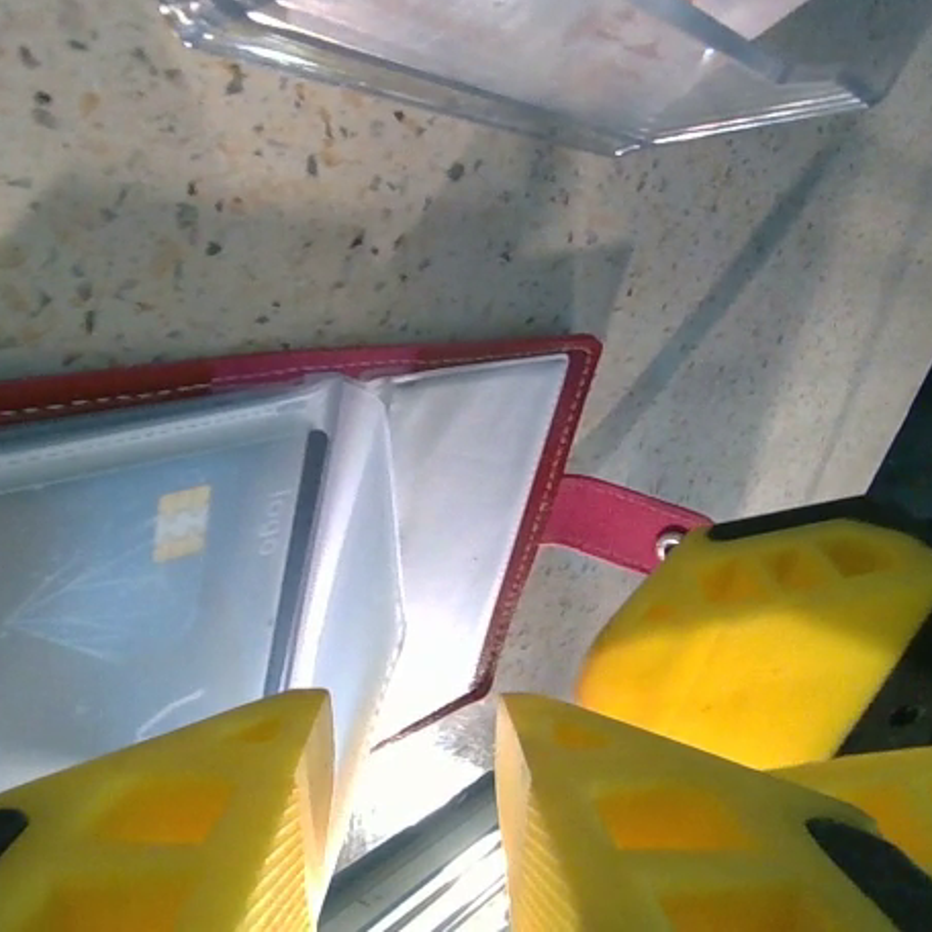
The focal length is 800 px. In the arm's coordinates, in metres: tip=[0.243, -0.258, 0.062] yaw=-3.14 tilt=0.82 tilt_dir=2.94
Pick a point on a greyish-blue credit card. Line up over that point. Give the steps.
Greyish-blue credit card: at (117, 565)
Spot straight below the gripper: (219, 566)
Offset right in the picture ≈ -0.014 m
Offset up in the picture ≈ 0.009 m
Picture right, in the arm's axes = (cos(yaw), sin(yaw)) = (cos(-3.14), sin(-3.14)) = (-1.000, -0.002)
Picture up, in the arm's axes = (-sin(yaw), cos(yaw)) = (0.002, -1.000)
Move = offset right * picture right + offset up * picture up = -0.014 * (-1.000, -0.002) + 0.009 * (0.002, -1.000) = (0.014, -0.009) m
Target = tip + move = (0.243, -0.258) + (0.014, -0.009) = (0.257, -0.267) m
Distance to move = sqrt(0.014^2 + (-0.009)^2) = 0.017 m
Lined up before the move (within 0.02 m)? 0.017 < 0.02, so yes
